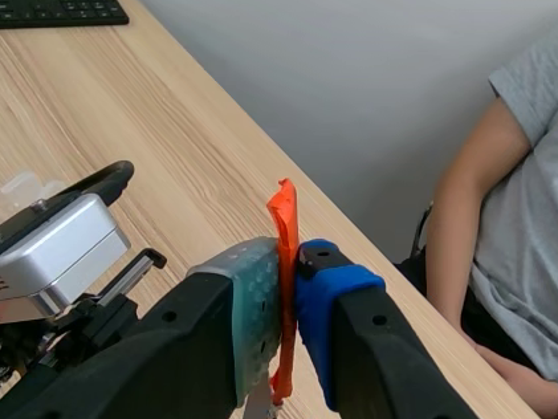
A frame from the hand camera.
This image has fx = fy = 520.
Prompt: I'm trying to tell which is farther from the camera, pixel (191, 70) or pixel (477, 69).
1) pixel (191, 70)
2) pixel (477, 69)
Response: 2)

Prompt: Pixel (463, 112) is how far from the camera?
1) 1.40 m
2) 0.63 m
3) 0.94 m
Response: 3)

Prompt: distance from camera to pixel (495, 66)?
1) 3.76 m
2) 1.81 m
3) 0.87 m
Response: 3)

Prompt: What is the Euclidean distance between pixel (477, 69) and pixel (280, 257)?
1) 0.87 m
2) 0.54 m
Response: 1)

Prompt: What's the depth of pixel (280, 257) in this frame?
1) 0.06 m
2) 0.01 m
3) 0.12 m
4) 0.03 m
Response: 3)

Prompt: Pixel (304, 413) — depth?
1) 0.86 m
2) 0.10 m
3) 0.42 m
4) 0.21 m
Response: 3)

Prompt: Quick one: depth of pixel (461, 375)?
1) 0.79 m
2) 0.48 m
3) 0.29 m
Response: 2)

